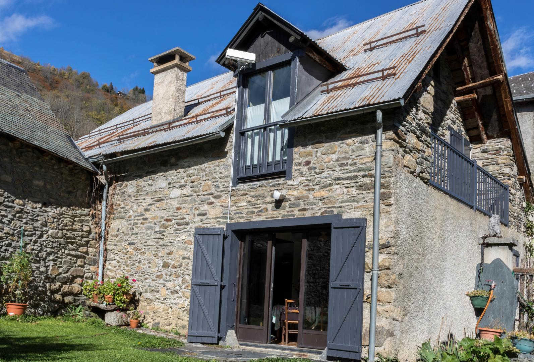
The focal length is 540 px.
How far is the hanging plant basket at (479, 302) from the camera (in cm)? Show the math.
Endpoints: (469, 297), (488, 297)
True size: about 34.3 cm
Apparent size = 488 - 469 = 19 px
Depth = focal length * true size / apparent size = 540 * 34.3 / 19 = 974.8 cm
